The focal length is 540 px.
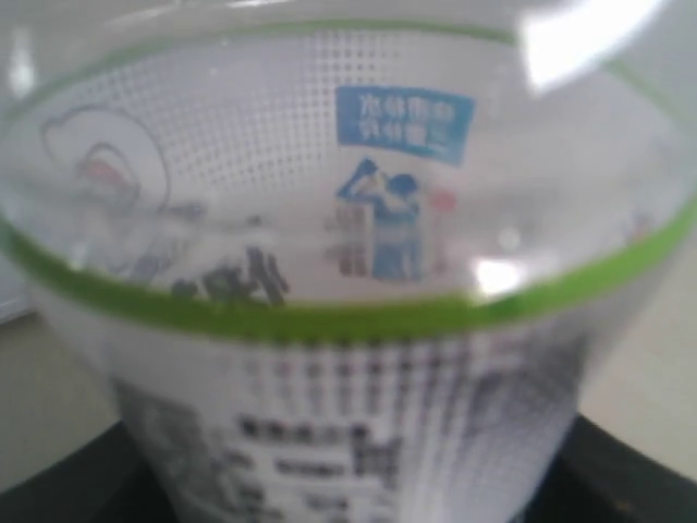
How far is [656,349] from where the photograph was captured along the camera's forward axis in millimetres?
239

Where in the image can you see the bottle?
(350, 271)

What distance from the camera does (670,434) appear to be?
0.672 ft

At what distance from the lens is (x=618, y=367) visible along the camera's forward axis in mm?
228
